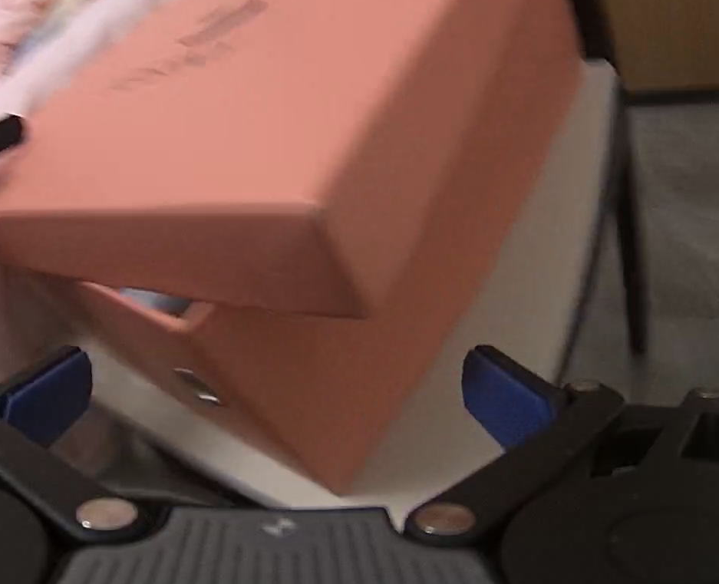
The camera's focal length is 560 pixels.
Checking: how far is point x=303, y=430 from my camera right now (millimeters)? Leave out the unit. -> 210
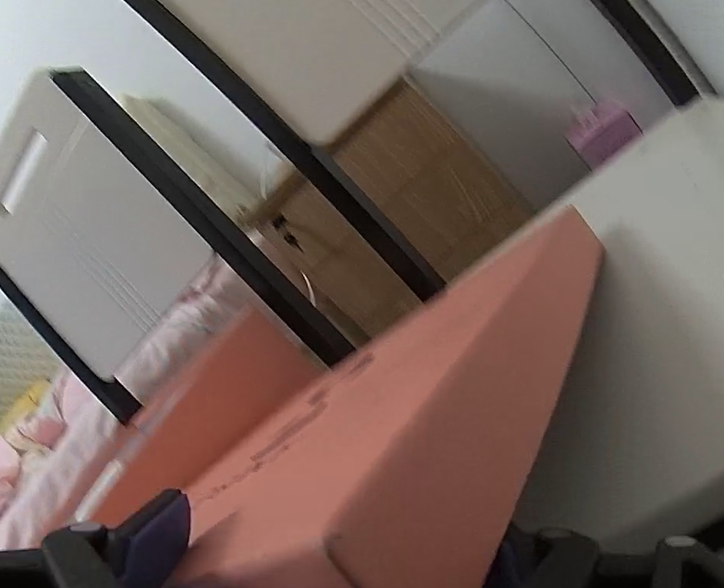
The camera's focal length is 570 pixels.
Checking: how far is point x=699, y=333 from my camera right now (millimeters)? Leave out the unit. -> 224
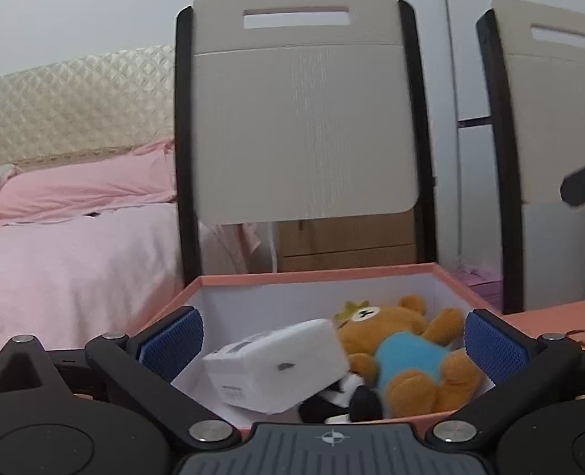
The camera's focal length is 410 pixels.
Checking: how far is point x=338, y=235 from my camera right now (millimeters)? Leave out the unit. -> 1007
